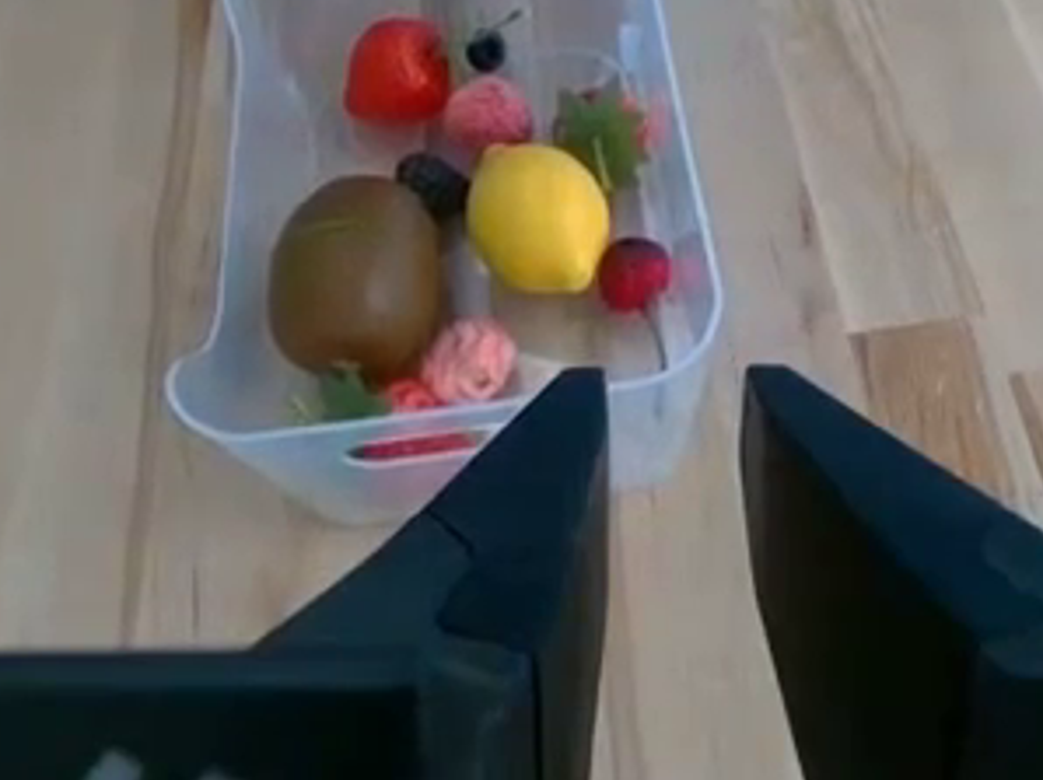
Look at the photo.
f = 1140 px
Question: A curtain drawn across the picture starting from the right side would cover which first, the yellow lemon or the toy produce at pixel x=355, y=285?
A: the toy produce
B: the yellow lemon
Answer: B

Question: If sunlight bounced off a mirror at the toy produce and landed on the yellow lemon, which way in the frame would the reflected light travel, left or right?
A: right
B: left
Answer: A

